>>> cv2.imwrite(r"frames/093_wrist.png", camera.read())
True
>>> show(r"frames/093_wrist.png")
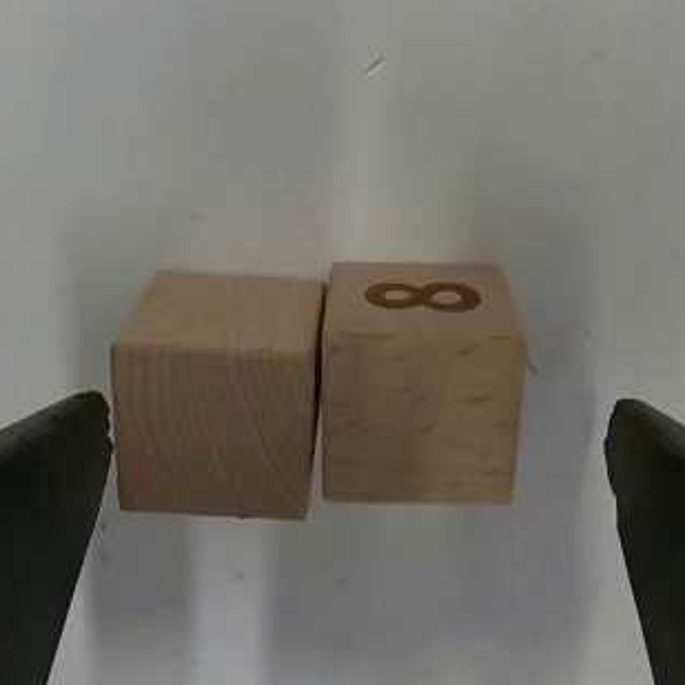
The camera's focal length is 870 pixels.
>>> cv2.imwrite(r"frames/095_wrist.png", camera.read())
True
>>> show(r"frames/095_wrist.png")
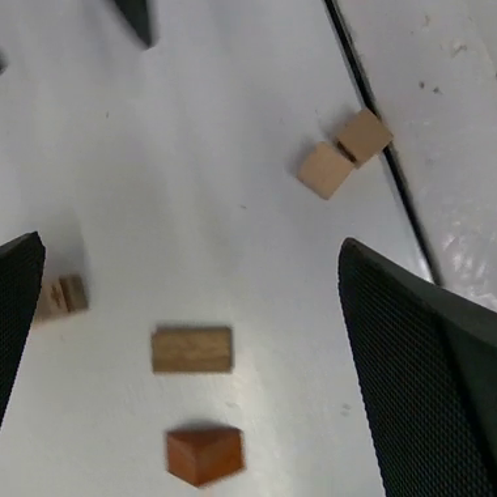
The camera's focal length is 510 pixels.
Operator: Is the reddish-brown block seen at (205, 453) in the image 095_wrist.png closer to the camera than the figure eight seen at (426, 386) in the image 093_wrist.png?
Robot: no
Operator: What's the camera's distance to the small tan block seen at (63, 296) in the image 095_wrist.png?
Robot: 38.5 cm
